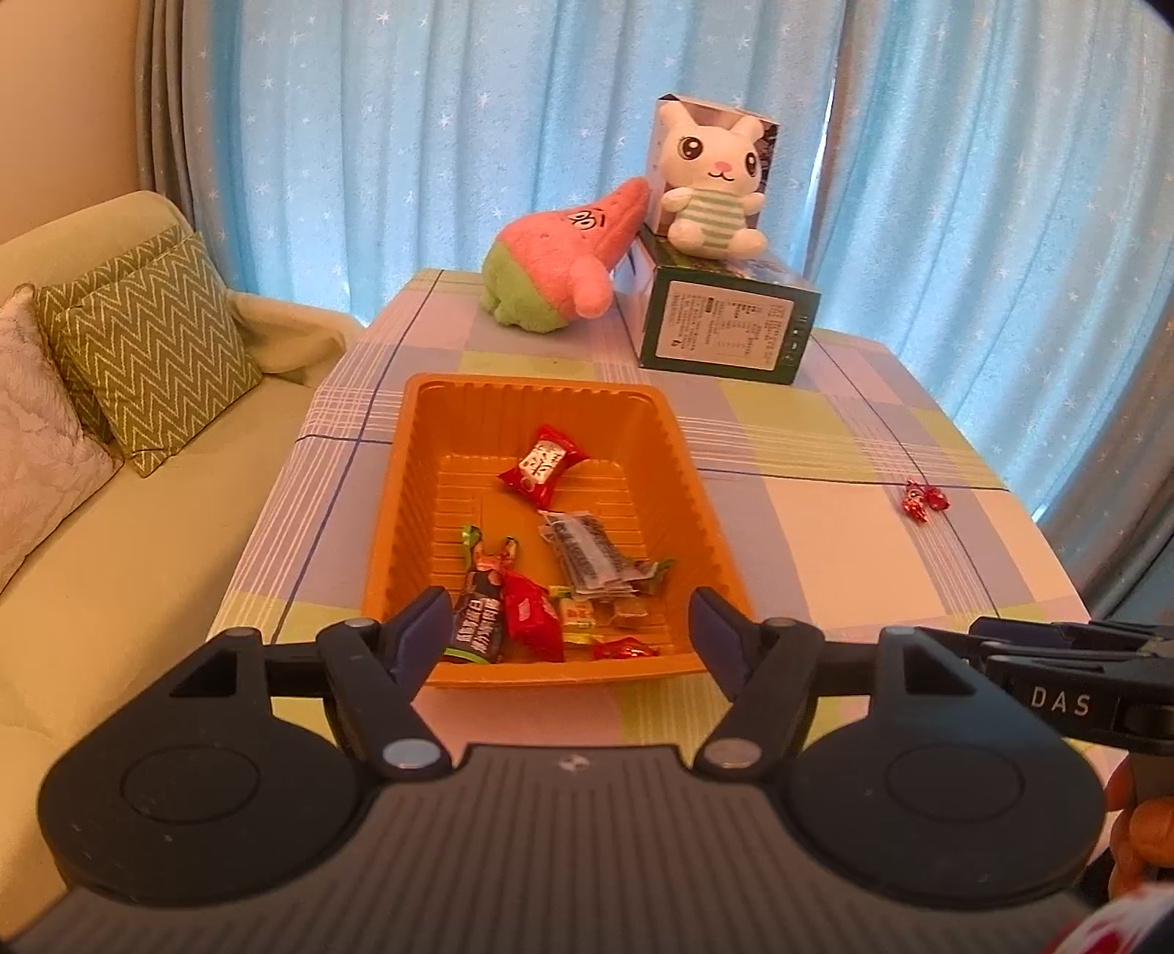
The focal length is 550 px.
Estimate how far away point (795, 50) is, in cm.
59.2
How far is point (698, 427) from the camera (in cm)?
55.0
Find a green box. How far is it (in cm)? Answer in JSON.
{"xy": [698, 316], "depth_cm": 59.4}
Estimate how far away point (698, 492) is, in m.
0.373
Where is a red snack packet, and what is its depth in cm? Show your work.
Position in the image: (536, 475)
Edges: (521, 494), (566, 436)
Apparent span = √((566 − 521)² + (494 − 436)²) = 73 px
Physical span ≈ 5.9 cm
Depth = focal length × physical span / apparent span = 550 × 5.9 / 73 = 44.5 cm
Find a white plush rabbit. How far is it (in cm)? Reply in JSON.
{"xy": [711, 170], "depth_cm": 52.6}
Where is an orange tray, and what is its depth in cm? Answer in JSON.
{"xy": [462, 428], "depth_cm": 45.5}
